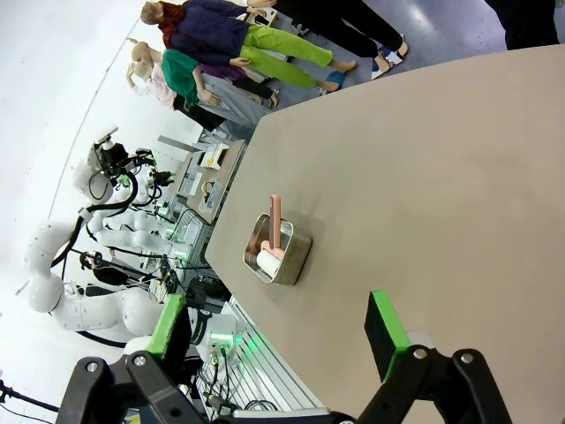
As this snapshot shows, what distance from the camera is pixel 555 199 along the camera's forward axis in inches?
9.93

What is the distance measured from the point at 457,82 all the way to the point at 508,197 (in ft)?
0.738

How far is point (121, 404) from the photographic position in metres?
0.098

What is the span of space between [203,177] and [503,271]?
2630 millimetres

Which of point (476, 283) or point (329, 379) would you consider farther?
point (329, 379)

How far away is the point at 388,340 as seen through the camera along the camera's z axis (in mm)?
116

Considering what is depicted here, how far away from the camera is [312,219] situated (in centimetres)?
65.0

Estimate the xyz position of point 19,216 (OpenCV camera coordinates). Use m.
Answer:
(-3.499, -0.013, 3.212)

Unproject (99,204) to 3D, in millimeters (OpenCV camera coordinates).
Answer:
(-571, -41, 878)

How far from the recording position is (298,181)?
2.509ft

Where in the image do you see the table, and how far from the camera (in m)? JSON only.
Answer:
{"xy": [424, 177], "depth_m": 0.435}

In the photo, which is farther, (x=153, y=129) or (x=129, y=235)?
(x=153, y=129)

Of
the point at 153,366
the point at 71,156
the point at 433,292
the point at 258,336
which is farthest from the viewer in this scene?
the point at 71,156

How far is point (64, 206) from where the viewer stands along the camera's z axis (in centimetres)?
350.4

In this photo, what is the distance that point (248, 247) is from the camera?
0.748m

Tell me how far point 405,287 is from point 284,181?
496 millimetres

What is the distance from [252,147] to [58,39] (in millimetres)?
4159

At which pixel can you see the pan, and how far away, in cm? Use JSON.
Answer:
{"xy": [296, 254], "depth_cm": 59.6}

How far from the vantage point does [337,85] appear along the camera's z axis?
2.583 meters
